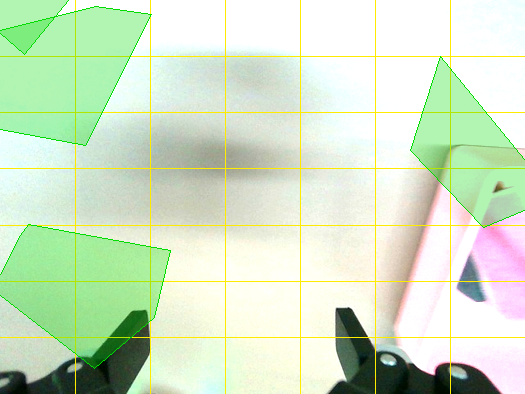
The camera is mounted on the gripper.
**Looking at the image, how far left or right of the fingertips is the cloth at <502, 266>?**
291 mm right

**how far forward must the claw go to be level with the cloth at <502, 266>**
About 198 mm

